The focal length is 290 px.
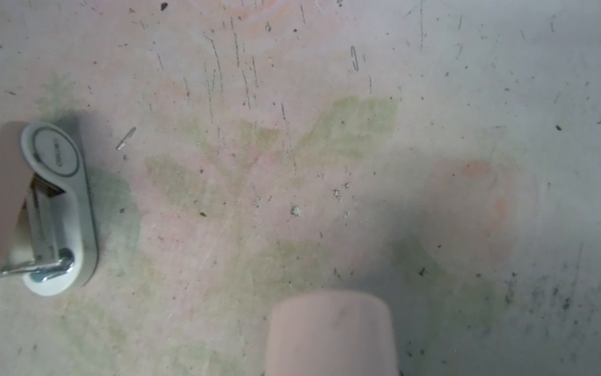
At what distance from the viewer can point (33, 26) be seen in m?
0.168

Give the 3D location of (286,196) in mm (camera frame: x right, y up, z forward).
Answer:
(-5, -4, 133)

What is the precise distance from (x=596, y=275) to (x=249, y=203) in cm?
14.9

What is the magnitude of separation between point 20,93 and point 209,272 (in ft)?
0.428

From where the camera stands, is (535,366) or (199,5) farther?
(199,5)

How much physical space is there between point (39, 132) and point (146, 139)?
0.038 metres

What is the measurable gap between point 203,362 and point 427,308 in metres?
0.095

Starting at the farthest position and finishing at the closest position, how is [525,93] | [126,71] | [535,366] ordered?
[126,71] → [525,93] → [535,366]

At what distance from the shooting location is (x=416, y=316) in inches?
4.55

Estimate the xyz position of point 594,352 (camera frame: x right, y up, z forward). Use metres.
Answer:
(0.117, -0.061, 0.104)

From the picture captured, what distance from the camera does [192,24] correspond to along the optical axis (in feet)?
0.513

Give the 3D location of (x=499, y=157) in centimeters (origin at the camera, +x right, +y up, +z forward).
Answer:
(8.9, 1.3, 12.3)

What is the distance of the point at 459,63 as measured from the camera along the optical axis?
134 mm

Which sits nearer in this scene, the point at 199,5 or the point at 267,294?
the point at 267,294

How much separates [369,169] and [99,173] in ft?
0.415

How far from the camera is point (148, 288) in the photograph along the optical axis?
13.3cm

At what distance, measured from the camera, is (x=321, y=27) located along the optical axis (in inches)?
5.78

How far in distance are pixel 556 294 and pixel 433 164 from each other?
7.0 centimetres

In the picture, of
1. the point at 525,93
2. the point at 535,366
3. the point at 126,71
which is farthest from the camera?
the point at 126,71

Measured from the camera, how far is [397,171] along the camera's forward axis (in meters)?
0.128

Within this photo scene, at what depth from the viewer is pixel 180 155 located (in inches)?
5.64

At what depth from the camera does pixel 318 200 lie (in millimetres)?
130
